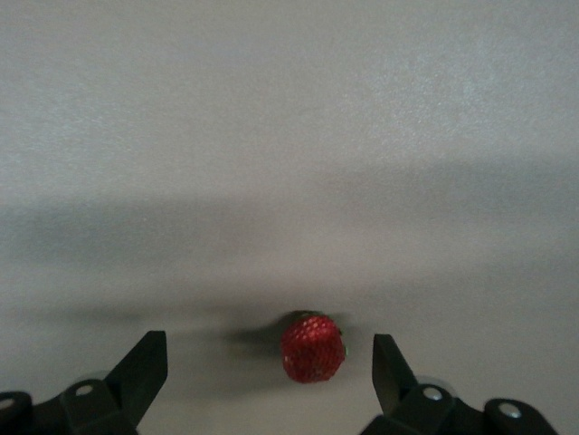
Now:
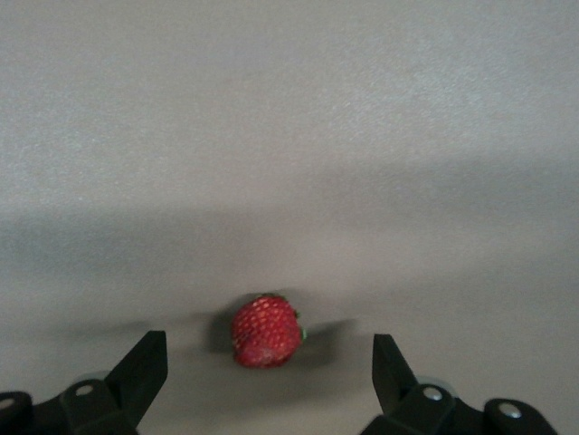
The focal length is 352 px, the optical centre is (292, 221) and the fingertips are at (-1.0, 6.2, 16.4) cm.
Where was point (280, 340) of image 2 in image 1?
[328, 358]
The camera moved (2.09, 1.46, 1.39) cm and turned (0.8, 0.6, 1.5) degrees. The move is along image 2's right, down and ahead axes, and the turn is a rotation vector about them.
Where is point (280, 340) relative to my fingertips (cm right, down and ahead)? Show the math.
Same point in image 1: (328, 358)
Lens distortion: small
With the camera's turn undone = (328, 358) rotated by (-0.8, -0.6, -1.5) degrees = (328, 363)
Disparity in x = 328 - 280 = 48 px
Pixels from centre = 328 - 292 = 36 px
Depth = (focal length * move right - pixels from centre * move ahead) / disparity = (352 * 2.09 - 36 * 1.39) / 48 = (735.68 - 50.04) / 48 = 685.64 / 48 = 14.3 cm
Right of the camera = (x - centre x) * depth / focal length = (280 - 292) * 14.3 / 352 = -0.5 cm
Down from the camera = (y - centre y) * depth / focal length = (340 - 221) * 14.3 / 352 = 4.8 cm
From the fingertips = (right, down, depth) - fingertips = (-0.5, 4.8, 14.3) - (-1.0, 6.2, 16.4) = (0.5, -1.4, -2.1) cm
Between the fingers? maybe
